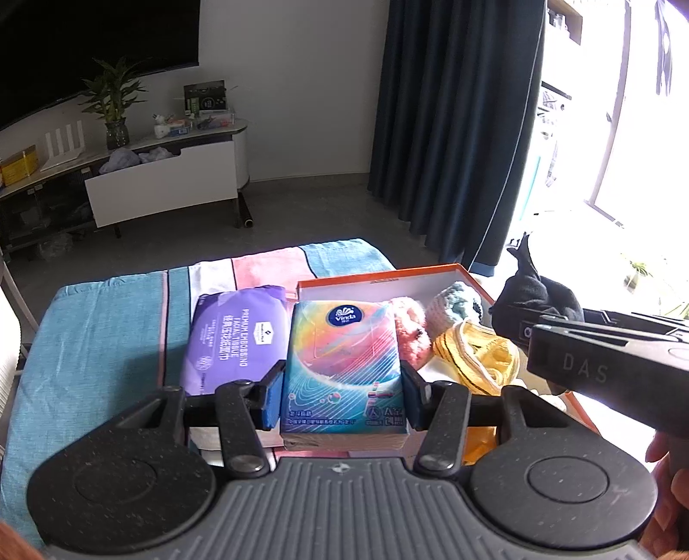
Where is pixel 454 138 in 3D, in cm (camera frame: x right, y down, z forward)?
(39.7, -55.6, 100.3)

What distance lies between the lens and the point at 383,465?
0.193 feet

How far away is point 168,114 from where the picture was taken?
1163 millimetres

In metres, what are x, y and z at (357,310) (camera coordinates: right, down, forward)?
(0.007, 0.008, 0.155)

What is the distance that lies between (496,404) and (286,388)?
79 mm

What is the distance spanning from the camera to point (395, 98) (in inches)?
51.85

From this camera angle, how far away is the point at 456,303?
342 mm

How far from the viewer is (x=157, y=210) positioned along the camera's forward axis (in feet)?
3.44

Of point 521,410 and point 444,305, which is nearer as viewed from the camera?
point 521,410

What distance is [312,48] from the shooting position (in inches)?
48.23

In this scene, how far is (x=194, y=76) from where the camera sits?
1.10m

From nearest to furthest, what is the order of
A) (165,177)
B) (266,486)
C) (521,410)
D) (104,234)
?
(266,486), (521,410), (165,177), (104,234)

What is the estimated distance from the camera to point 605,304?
1196 mm

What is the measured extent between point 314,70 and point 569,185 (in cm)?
192.8

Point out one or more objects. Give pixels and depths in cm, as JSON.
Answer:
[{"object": "colourful Vinda tissue pack", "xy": [342, 366], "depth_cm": 13.1}, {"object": "purple facial tissue pack", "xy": [235, 340], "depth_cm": 26.2}, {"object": "TV stand", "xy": [172, 172], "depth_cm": 98.3}, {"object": "orange-rimmed box", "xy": [379, 276], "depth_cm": 39.9}]

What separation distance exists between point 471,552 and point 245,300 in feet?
0.97

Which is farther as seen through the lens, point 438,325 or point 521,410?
point 438,325

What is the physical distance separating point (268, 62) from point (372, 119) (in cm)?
65.2
